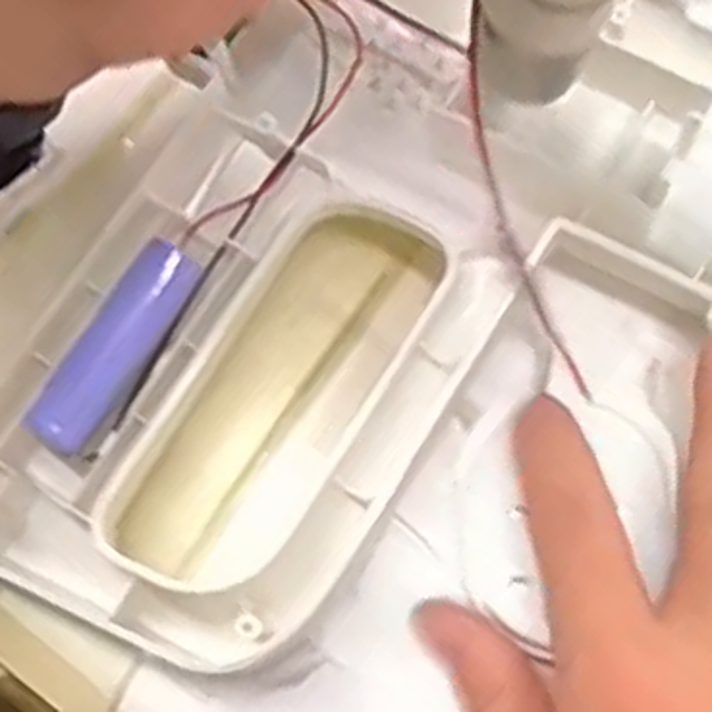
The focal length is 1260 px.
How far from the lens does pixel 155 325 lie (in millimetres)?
280

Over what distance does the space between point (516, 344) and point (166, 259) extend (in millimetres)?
82

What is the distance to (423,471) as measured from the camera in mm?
289

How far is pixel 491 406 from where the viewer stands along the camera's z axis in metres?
0.29

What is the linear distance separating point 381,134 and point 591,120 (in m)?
0.05

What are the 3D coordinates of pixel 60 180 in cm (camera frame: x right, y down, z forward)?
(-7.3, -4.3, 31.6)

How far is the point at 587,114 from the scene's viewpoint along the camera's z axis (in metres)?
0.31

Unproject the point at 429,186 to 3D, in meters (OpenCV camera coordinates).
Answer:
(0.018, -0.041, 0.299)

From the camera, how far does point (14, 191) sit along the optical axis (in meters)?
0.32

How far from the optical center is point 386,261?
0.31 m

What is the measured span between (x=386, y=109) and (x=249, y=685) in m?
0.14

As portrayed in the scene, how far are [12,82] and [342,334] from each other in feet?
0.39

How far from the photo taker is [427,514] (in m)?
0.29

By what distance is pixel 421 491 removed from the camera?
0.946 ft

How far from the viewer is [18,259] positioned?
12.27 inches

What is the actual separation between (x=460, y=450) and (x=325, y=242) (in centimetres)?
6.0

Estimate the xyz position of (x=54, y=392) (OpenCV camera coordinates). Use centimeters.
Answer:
(-6.5, 0.8, 27.7)

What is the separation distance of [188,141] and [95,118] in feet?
0.12
